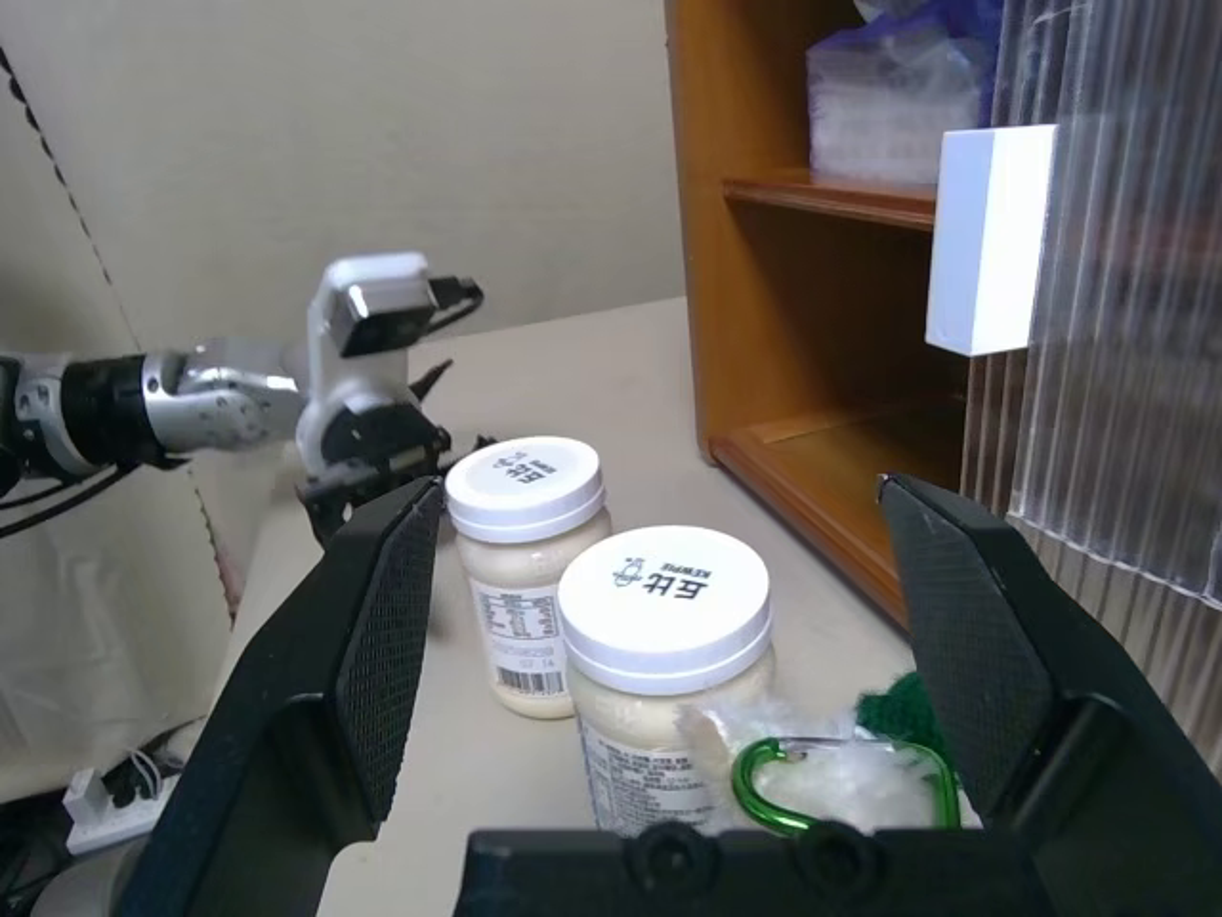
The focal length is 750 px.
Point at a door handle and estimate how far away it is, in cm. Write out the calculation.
Position in the image: (988, 237)
Endpoints: (976, 355), (1000, 129)
Span in pixels = √((1000 - 976)² + (355 - 129)²) = 227 px
True span ≈ 5.4 cm
Distance = focal length × true span / span in pixels = 750 × 5.4 / 227 = 17.8 cm
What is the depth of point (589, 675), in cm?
18.3
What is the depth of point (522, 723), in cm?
28.4
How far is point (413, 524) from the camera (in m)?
0.096
